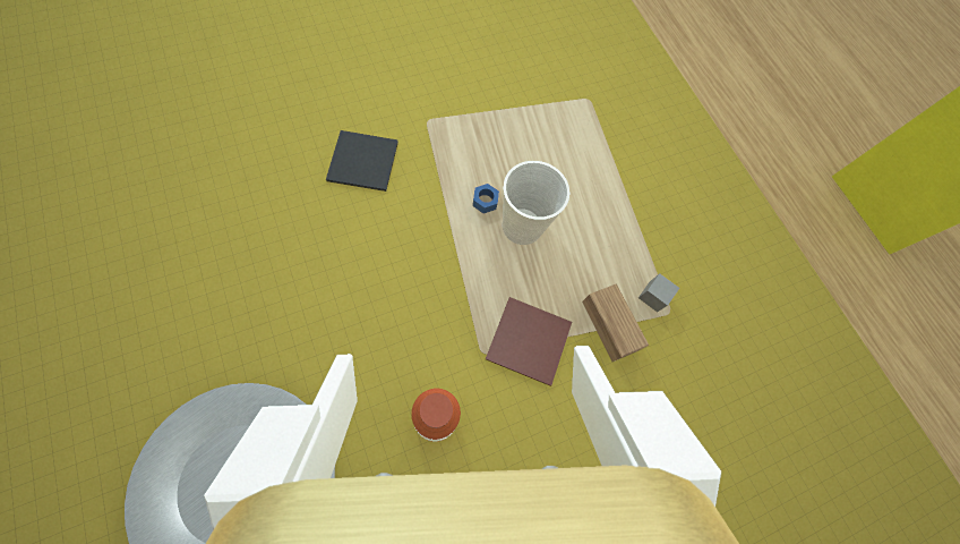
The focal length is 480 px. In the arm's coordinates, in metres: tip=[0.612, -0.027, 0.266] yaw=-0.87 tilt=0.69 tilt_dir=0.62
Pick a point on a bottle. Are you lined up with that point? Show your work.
Bottle: pixel (436, 414)
Going straight down, the gripper lands at: (446, 423)
Offset right in the image ≈ -0.009 m
Offset up in the image ≈ 0.009 m
Image right, in the arm's axes = (cos(yaw), sin(yaw)) = (cos(-0.87), sin(-0.87)) = (0.645, -0.764)
Image up, in the arm's axes = (-sin(yaw), cos(yaw)) = (0.764, 0.645)
Move = offset right × image right + offset up × image up = -0.009 × (0.645, -0.764) + 0.009 × (0.764, 0.645) = (0.001, 0.013) m
New position = tip + move = (0.612, -0.027) + (0.001, 0.013) = (0.613, -0.014) m
Length of the move = √(0.001² + 0.013²) = 0.013 m
Lined up (within 0.02 m)? 0.013 < 0.02, so yes
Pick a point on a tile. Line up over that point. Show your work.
Tile: pixel (529, 341)
Going straight down, the gripper lands at: (446, 423)
Offset right in the image ≈ 0.104 m
Offset up in the image ≈ 0.097 m
Image right, in the arm's axes = (cos(yaw), sin(yaw)) = (cos(-0.87), sin(-0.87)) = (0.645, -0.764)
Image up, in the arm's axes = (-sin(yaw), cos(yaw)) = (0.764, 0.645)
Move = offset right × image right + offset up × image up = 0.104 × (0.645, -0.764) + 0.097 × (0.764, 0.645) = (0.141, -0.017) m
New position = tip + move = (0.612, -0.027) + (0.141, -0.017) = (0.753, -0.044) m
Length of the move = √(0.141² + (-0.017)²) = 0.142 m
Lined up before the move (within 0.02 m)? 0.142 ≥ 0.02, so no
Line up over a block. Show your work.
Block: pixel (615, 322)
Going straight down, the gripper lands at: (446, 423)
Offset right in the image ≈ 0.202 m
Offset up in the image ≈ 0.112 m
Image right, in the arm's axes = (cos(yaw), sin(yaw)) = (cos(-0.87), sin(-0.87)) = (0.645, -0.764)
Image up, in the arm's axes = (-sin(yaw), cos(yaw)) = (0.764, 0.645)
Move = offset right × image right + offset up × image up = 0.202 × (0.645, -0.764) + 0.112 × (0.764, 0.645) = (0.216, -0.082) m
New position = tip + move = (0.612, -0.027) + (0.216, -0.082) = (0.828, -0.109) m
Length of the move = √(0.216² + (-0.082)²) = 0.231 m
Lined up before the move (within 0.02 m)? 0.231 ≥ 0.02, so no
